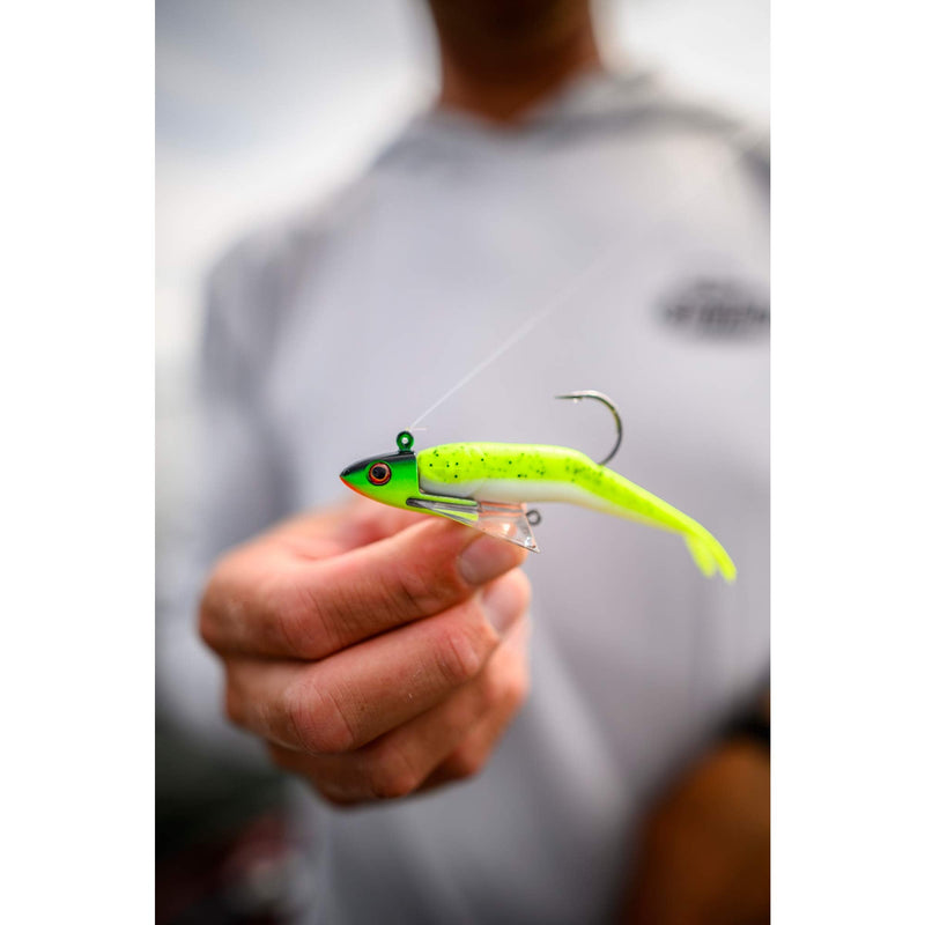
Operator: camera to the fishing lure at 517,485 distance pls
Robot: 21.5 centimeters
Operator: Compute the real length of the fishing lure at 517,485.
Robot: 11.0 centimeters
